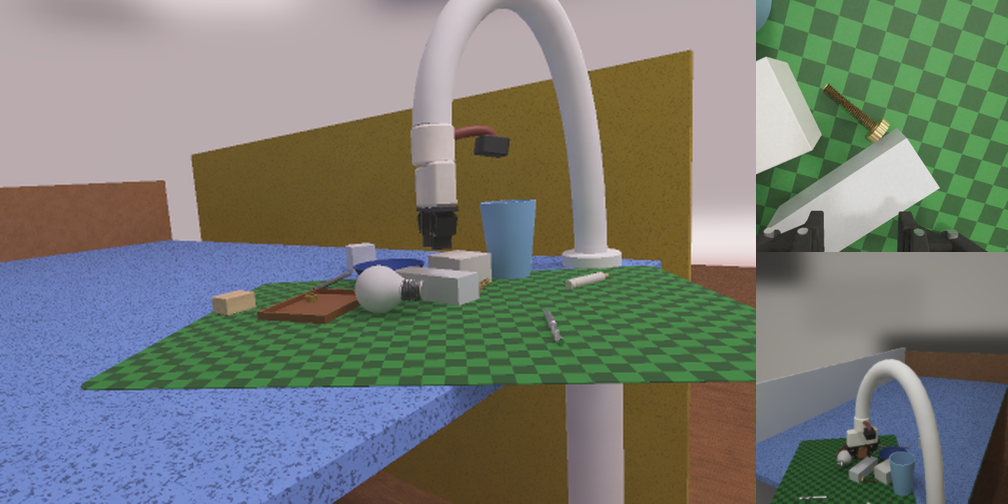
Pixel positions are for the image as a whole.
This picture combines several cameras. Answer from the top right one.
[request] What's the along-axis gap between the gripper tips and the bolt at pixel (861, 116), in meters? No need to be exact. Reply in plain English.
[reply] The along-axis distance from the fingertips to the bolt at pixel (861, 116) works out to 0.05 m.
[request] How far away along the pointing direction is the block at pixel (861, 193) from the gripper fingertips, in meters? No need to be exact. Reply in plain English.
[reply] Projected onto the approach axis, the distance from the fingertips to the block at pixel (861, 193) comes to 0.03 m.
